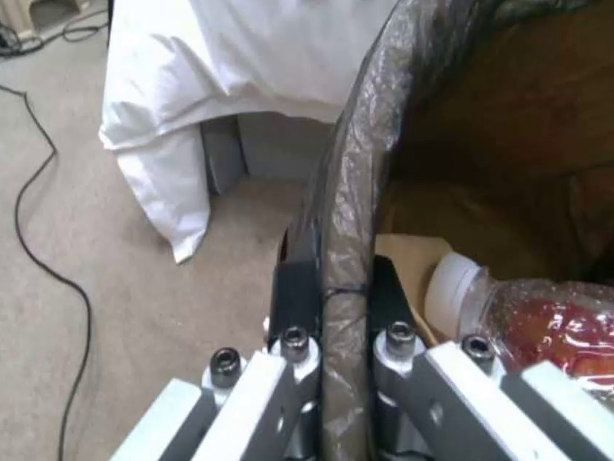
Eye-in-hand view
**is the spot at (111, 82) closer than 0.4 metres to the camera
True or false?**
False

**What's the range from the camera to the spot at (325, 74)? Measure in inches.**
22.3 inches

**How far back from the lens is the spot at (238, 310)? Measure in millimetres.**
679 millimetres

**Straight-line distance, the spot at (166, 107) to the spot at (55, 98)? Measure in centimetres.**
83.0 centimetres

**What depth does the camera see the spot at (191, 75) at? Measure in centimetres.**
61.8 centimetres

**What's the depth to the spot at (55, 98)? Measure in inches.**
45.9 inches

